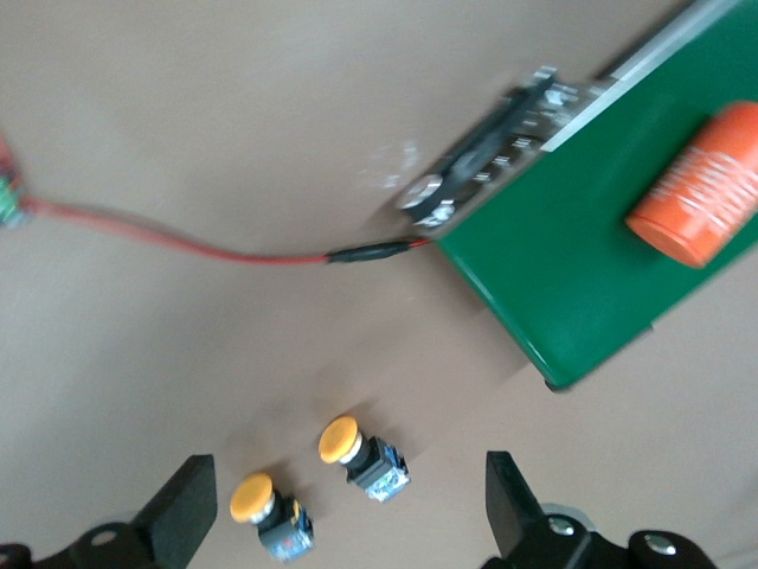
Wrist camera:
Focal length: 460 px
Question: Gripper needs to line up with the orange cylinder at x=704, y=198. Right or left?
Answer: right

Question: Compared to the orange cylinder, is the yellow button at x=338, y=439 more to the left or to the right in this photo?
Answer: left

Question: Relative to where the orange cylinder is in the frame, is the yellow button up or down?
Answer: down

